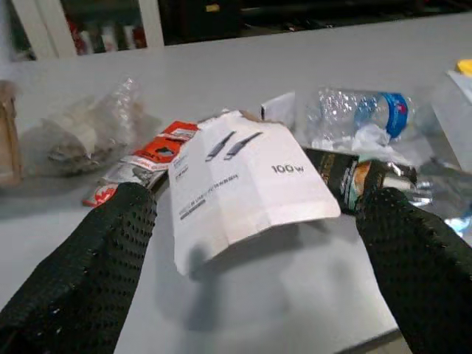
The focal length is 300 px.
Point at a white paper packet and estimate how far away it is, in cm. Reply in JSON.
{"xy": [246, 180], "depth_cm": 18.2}
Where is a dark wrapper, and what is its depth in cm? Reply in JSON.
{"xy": [354, 177], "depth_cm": 20.8}
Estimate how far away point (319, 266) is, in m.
0.19
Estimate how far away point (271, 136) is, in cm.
22.1
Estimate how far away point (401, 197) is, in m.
0.09
